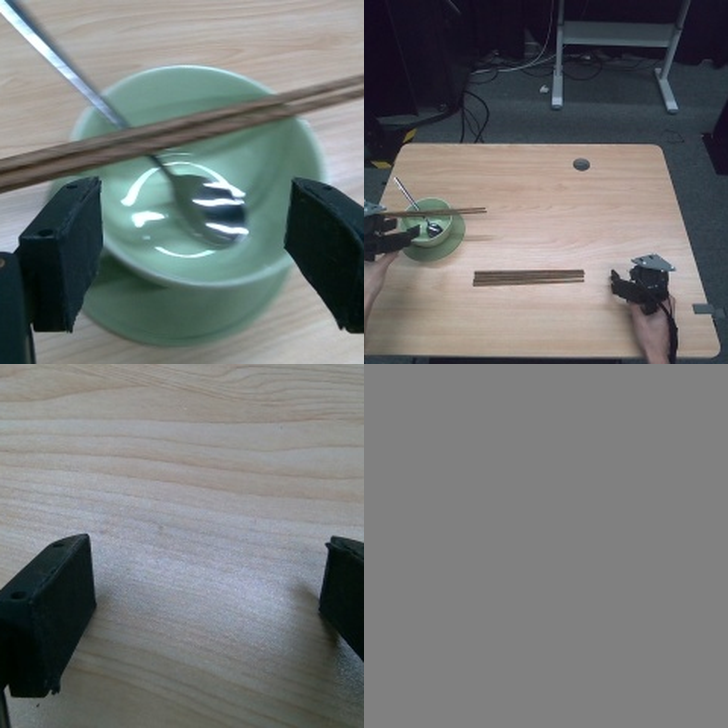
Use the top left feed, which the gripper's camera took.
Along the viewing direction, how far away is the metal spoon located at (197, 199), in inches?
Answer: 7.2
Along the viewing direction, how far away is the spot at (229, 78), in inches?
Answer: 7.3
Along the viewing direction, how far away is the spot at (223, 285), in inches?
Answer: 5.0
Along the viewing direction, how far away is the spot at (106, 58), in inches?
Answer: 11.0
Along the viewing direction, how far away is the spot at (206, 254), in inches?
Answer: 7.5
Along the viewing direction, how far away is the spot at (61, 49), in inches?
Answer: 10.9
